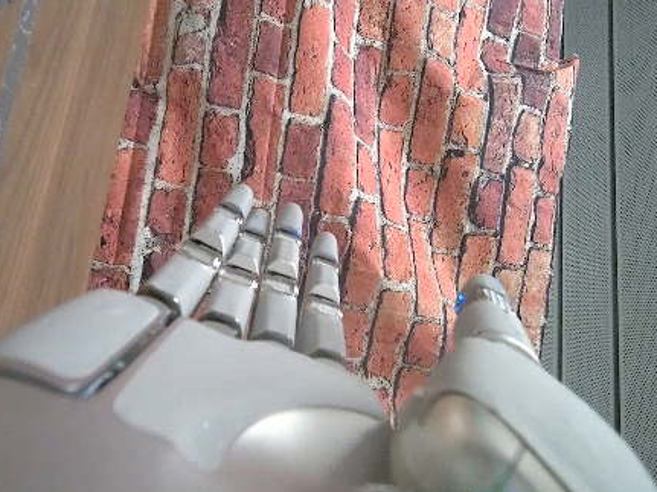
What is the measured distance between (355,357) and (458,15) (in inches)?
25.83

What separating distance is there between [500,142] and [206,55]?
561mm

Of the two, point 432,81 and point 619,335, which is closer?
point 432,81

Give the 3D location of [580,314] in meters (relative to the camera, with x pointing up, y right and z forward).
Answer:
(-0.251, 0.976, 1.411)

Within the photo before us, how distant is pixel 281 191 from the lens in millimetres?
574

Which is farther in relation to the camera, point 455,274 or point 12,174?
point 455,274

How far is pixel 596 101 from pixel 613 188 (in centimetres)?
35.8

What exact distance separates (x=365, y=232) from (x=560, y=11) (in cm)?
66.6

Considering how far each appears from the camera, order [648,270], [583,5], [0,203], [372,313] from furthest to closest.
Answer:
1. [583,5]
2. [648,270]
3. [372,313]
4. [0,203]

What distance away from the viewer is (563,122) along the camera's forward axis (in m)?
0.748

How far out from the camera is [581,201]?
148.7cm

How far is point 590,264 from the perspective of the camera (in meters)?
1.407

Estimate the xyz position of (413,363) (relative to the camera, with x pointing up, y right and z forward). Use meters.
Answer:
(-0.208, 0.161, 0.660)

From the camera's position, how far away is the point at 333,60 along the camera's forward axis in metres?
0.605

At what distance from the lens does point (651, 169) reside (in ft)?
4.180

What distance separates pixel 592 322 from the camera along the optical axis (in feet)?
4.473

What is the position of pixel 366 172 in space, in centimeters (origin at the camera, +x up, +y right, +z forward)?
(12.1, 6.6, 62.7)

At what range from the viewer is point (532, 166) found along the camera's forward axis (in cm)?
72.6

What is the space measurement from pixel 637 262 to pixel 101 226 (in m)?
1.607

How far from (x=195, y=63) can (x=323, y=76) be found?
0.700ft

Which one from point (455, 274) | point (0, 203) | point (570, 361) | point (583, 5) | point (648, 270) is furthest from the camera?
point (583, 5)

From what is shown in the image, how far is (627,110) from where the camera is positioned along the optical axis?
1.384 metres

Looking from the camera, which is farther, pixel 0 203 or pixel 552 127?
pixel 552 127
